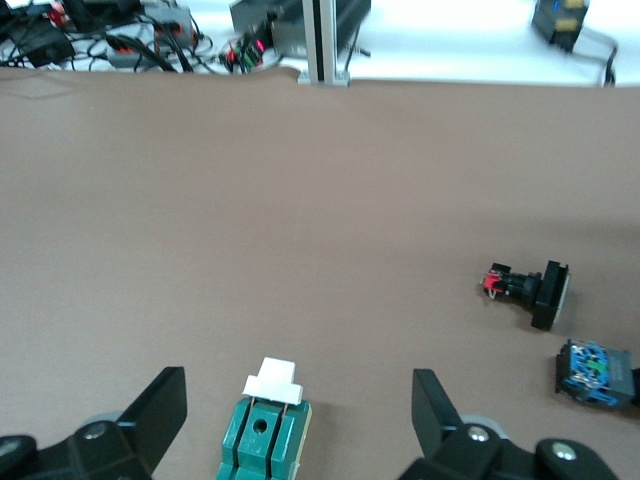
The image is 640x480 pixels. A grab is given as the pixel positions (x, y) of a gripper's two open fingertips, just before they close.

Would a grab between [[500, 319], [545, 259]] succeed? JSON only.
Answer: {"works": true}

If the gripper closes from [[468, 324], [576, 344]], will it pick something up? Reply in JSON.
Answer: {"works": false, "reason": "slips"}

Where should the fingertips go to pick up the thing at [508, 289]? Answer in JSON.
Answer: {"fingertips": [[475, 270], [569, 318]]}

